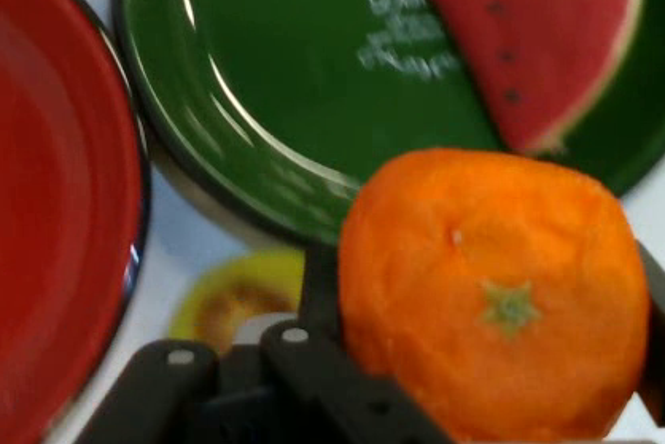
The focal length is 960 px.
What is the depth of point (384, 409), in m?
0.110
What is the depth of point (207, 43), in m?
0.375
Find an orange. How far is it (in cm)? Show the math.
Position in the image: (492, 280)
Edges: (341, 296), (648, 296)
Size in the image = 648 − 341 = 307 px
Actual size ≈ 4.7 cm
Depth = focal length × actual size ÷ size in the image = 960 × 4.7 ÷ 307 = 14.7 cm
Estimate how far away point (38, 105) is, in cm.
36.2
